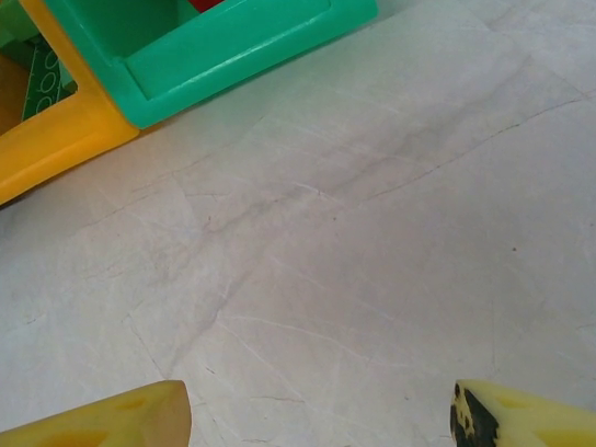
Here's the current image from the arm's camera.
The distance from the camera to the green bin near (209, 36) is 6.7 inches.
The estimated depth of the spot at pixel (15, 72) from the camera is 10.9 inches.
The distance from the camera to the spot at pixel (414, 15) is 7.2 inches.
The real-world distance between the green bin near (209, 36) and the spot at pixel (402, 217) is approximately 4.0 inches.
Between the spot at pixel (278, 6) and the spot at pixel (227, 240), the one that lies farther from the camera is the spot at pixel (227, 240).
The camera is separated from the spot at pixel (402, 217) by 6.4 inches.
